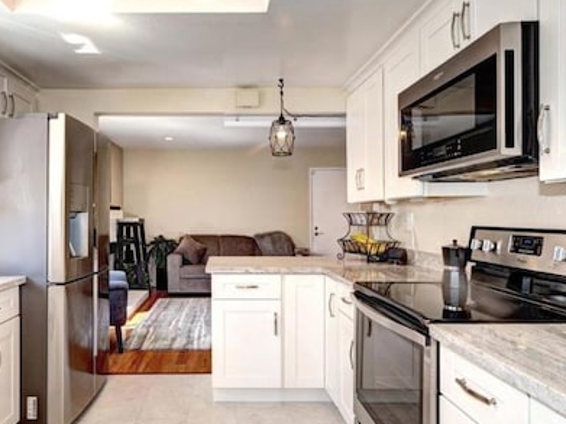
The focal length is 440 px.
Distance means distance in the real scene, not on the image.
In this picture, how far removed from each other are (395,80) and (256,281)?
1418 mm

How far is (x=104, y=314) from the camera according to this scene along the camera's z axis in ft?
9.89

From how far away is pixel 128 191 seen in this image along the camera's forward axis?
7.26 meters

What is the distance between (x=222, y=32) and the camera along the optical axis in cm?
237

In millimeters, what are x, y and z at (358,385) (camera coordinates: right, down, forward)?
(328, 784, 2070)

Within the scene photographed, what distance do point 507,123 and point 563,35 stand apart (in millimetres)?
261

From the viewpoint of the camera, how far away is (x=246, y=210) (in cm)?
752

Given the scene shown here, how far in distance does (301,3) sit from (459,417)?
1772 mm

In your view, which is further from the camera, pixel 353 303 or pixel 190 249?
pixel 190 249

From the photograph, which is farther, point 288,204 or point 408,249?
point 288,204

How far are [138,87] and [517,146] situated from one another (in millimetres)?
2730

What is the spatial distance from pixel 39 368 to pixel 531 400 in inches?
89.9

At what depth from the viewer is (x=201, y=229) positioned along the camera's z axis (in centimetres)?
743

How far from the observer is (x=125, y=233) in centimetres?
671

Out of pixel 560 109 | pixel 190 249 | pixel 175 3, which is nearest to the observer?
pixel 560 109

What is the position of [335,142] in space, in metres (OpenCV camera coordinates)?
(0.76, -1.07, 6.97)

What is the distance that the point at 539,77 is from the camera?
1425mm

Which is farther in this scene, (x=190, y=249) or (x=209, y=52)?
(x=190, y=249)

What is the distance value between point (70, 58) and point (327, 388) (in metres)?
2.58

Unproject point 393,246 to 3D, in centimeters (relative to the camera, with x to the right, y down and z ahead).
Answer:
(72, 23, 313)

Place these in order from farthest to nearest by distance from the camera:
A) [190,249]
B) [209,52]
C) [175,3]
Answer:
[190,249] > [209,52] > [175,3]

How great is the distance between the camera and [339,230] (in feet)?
25.1

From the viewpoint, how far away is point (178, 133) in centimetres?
587
